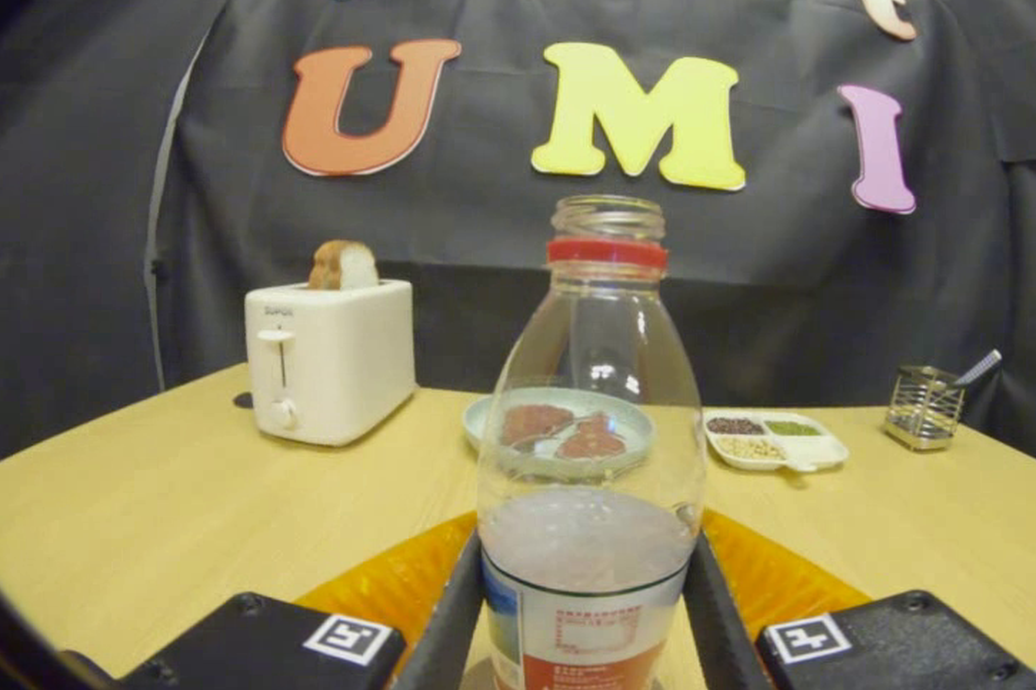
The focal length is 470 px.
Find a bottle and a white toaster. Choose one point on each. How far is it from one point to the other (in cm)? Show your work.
Bottle: at (590, 440), depth ≈ 10.1 cm
White toaster: at (330, 337), depth ≈ 36.6 cm
Gap across the image ≈ 22.3 cm
Depth gap = 36.6 - 10.1 = 26.5 cm
Straight-line distance = √(gap across the image² + depth gap²) = √(22.3² + 26.5²) = 34.6 cm
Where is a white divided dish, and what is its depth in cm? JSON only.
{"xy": [762, 447], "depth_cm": 45.2}
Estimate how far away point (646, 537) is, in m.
0.100
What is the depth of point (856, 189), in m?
0.685
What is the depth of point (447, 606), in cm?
8.8
